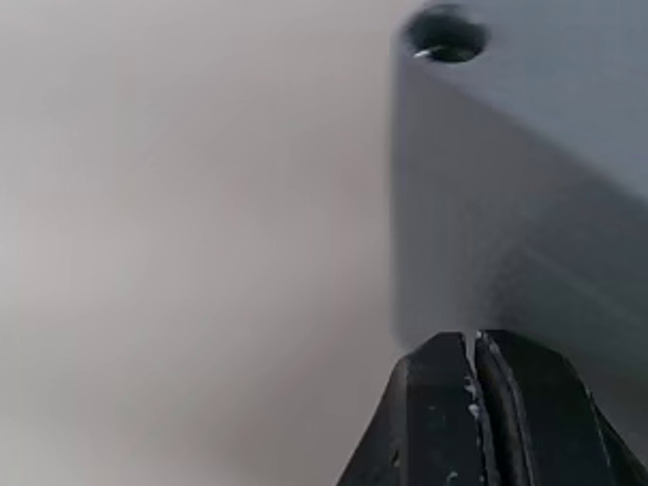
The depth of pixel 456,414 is 72 millimeters.
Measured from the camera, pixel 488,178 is 79 millimeters away.
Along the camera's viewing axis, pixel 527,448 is 68 millimeters out.
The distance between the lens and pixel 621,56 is 77 millimeters.
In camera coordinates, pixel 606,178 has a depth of 70 millimeters.
